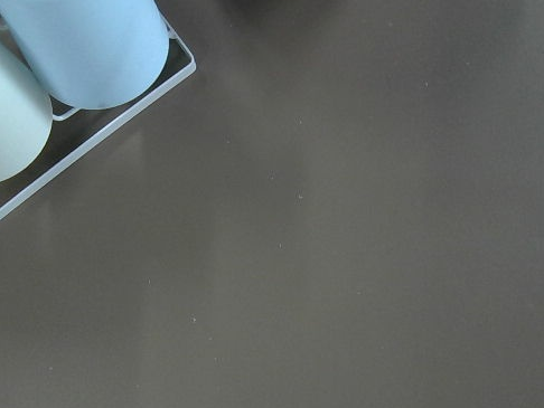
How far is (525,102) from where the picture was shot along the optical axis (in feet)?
1.217

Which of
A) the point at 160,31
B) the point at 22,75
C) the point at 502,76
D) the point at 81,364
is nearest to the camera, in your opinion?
the point at 22,75

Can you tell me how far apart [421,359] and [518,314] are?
0.073 metres

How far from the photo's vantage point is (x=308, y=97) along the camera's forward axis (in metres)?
0.366

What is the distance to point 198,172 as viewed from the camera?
0.359m

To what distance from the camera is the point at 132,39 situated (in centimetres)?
25.1

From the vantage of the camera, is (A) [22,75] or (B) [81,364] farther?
(B) [81,364]

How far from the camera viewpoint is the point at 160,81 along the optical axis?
0.357 m

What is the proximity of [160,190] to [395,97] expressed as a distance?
17.5cm

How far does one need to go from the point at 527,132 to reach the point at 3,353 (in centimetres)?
39.0

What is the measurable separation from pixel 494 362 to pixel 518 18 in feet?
0.787

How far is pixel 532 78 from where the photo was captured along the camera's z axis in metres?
0.373

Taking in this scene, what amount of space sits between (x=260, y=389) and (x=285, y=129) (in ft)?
0.587

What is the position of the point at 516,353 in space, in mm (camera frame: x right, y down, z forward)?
(165, 101, 356)

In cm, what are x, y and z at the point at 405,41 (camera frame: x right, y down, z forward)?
(9.3, -11.4, 37.2)

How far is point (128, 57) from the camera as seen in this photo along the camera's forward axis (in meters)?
0.255

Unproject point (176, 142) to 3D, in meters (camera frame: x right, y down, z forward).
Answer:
(-0.067, -0.043, 0.361)

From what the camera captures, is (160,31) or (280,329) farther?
(280,329)

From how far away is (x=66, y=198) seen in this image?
35.4 centimetres

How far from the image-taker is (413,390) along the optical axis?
13.84 inches

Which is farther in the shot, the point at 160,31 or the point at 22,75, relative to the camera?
the point at 160,31

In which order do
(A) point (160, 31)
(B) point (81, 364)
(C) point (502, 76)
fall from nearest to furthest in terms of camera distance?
1. (A) point (160, 31)
2. (B) point (81, 364)
3. (C) point (502, 76)

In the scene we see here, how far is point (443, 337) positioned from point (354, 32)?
0.718ft
